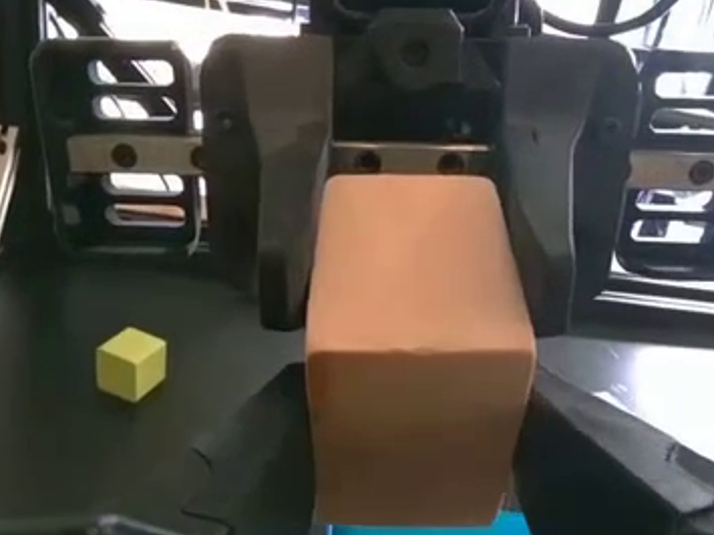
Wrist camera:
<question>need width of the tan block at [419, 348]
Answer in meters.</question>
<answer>Just about 0.030 meters.</answer>
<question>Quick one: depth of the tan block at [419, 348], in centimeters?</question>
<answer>Approximately 8.6 centimeters.</answer>
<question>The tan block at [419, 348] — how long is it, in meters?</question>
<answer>It comes to about 0.058 meters.</answer>
